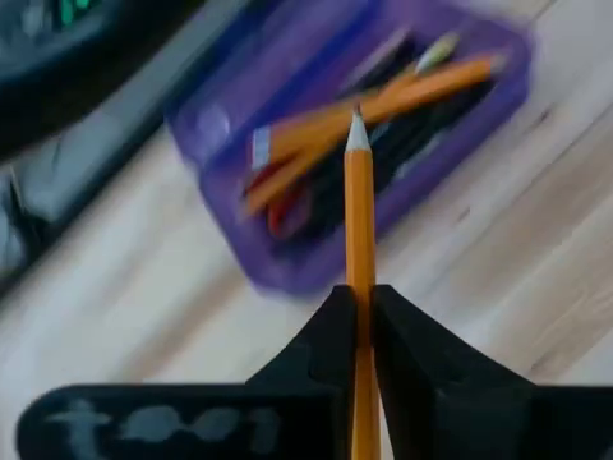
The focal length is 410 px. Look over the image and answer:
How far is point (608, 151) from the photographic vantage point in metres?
0.21

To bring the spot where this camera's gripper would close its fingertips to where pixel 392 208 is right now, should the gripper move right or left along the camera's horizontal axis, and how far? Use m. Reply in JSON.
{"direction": "right", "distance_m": 0.034}

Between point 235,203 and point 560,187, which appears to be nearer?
point 560,187

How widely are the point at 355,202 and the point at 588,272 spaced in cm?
15.5

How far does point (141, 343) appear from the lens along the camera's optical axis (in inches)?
13.16

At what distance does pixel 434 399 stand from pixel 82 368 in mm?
379

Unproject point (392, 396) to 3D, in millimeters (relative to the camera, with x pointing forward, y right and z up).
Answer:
(80, 17, -33)

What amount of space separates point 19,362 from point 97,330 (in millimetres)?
113

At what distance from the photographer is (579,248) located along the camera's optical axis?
198mm

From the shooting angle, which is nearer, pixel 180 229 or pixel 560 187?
pixel 560 187

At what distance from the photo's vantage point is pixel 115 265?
0.39 m

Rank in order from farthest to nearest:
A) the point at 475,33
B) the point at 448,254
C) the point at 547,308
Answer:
the point at 475,33 > the point at 448,254 > the point at 547,308

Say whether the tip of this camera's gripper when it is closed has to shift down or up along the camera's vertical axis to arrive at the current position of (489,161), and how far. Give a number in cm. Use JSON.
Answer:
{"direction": "up", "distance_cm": 6.1}

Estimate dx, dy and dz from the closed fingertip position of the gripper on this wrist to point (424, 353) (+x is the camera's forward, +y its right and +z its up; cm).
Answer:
(-4.0, 0.4, -0.1)

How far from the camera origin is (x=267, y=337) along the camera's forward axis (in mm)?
274

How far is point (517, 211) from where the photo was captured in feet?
0.72

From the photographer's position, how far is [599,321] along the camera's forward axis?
0.599 feet

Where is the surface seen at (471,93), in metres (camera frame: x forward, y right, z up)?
(0.245, 0.100, 0.082)

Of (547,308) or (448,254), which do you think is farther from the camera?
(448,254)

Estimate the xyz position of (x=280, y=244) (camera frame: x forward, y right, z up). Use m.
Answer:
(0.280, -0.017, -0.010)

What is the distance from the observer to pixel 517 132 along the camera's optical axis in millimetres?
236

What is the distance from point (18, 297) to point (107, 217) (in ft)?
0.47

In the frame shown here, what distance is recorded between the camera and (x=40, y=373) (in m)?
0.39

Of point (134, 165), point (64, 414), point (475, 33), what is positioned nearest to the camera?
point (64, 414)

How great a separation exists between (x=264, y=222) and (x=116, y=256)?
183mm

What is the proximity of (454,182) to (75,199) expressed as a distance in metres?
0.40

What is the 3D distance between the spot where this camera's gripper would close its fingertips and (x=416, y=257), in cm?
14.1
